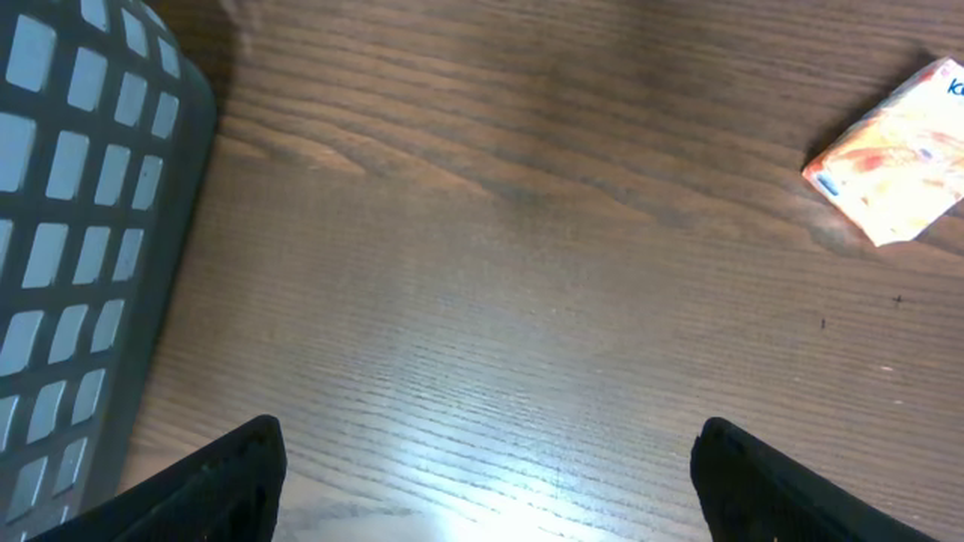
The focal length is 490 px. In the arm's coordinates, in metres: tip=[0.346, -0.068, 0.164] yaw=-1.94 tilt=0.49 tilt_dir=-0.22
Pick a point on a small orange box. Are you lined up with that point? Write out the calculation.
Small orange box: pixel (892, 158)
Spot straight below the gripper: (509, 342)
Gap right in the picture: about 0.179 m
Gap up in the picture: about 0.094 m
Picture right, in the arm's axes = (cos(yaw), sin(yaw)) = (cos(-1.94), sin(-1.94)) = (-0.361, -0.933)
Picture up, in the arm's axes = (-sin(yaw), cos(yaw)) = (0.933, -0.361)
Move = gap right * picture right + gap up * picture up = 0.179 * (-0.361, -0.933) + 0.094 * (0.933, -0.361) = (0.023, -0.201) m
Goal = tip + move = (0.346, -0.068) + (0.023, -0.201) = (0.369, -0.269) m
Length of the move = sqrt(0.023^2 + (-0.201)^2) = 0.202 m
Lined up (within 0.02 m)? 0.202 >= 0.02, so no
